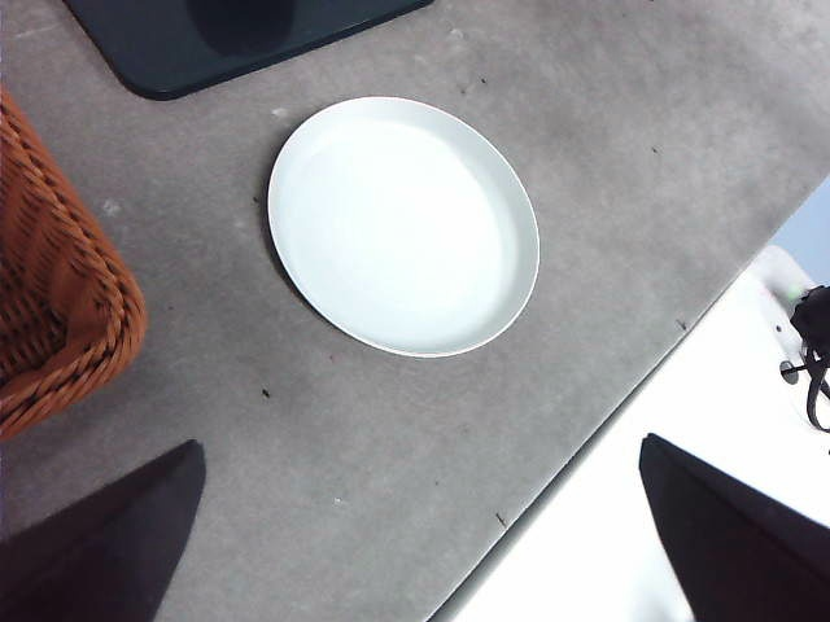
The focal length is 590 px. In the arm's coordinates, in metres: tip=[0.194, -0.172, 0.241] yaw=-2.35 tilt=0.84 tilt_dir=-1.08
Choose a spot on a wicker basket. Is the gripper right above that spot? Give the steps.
Wicker basket: pixel (73, 316)
Going straight down, the gripper lands at: (298, 536)
Offset right in the picture: about -0.121 m
Offset up in the picture: about 0.096 m
Picture right, in the arm's axes = (cos(yaw), sin(yaw)) = (cos(-2.35), sin(-2.35)) = (-0.703, -0.711)
Picture up, in the arm's axes = (-sin(yaw), cos(yaw)) = (0.711, -0.703)
Move = offset right * picture right + offset up * picture up = -0.121 * (-0.703, -0.711) + 0.096 * (0.711, -0.703) = (0.153, 0.019) m
Target = tip + move = (0.194, -0.172) + (0.153, 0.019) = (0.347, -0.153) m
Length of the move = sqrt(0.153^2 + 0.019^2) = 0.154 m
Lined up (within 0.02 m)? 0.154 >= 0.02, so no
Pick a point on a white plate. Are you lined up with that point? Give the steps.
White plate: pixel (402, 217)
Going straight down, the gripper lands at: (298, 536)
Offset right in the picture: about 0.051 m
Offset up in the picture: about 0.203 m
Picture right, in the arm's axes = (cos(yaw), sin(yaw)) = (cos(-2.35), sin(-2.35)) = (-0.703, -0.711)
Picture up, in the arm's axes = (-sin(yaw), cos(yaw)) = (0.711, -0.703)
Move = offset right * picture right + offset up * picture up = 0.051 * (-0.703, -0.711) + 0.203 * (0.711, -0.703) = (0.108, -0.179) m
Target = tip + move = (0.194, -0.172) + (0.108, -0.179) = (0.302, -0.351) m
Length of the move = sqrt(0.108^2 + (-0.179)^2) = 0.209 m
Lined up (within 0.02 m)? 0.209 >= 0.02, so no
